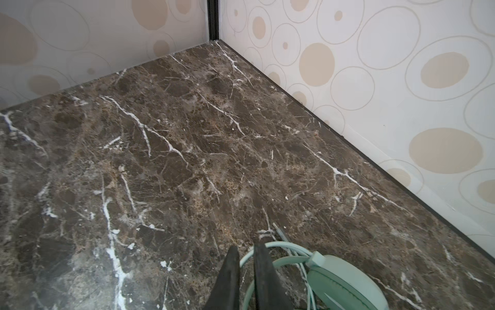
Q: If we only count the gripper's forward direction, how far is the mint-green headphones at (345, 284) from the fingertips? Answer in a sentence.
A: Along the gripper's pointing direction, the mint-green headphones at (345, 284) lies ahead of the fingertips by 6.5 centimetres.
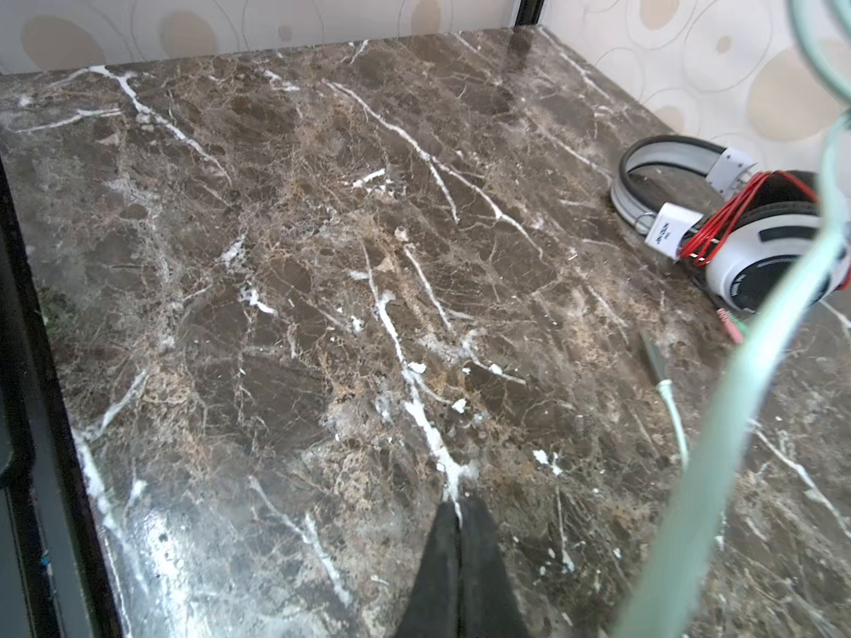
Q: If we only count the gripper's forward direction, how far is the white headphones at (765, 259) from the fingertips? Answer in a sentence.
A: Along the gripper's pointing direction, the white headphones at (765, 259) lies ahead of the fingertips by 21.8 centimetres.
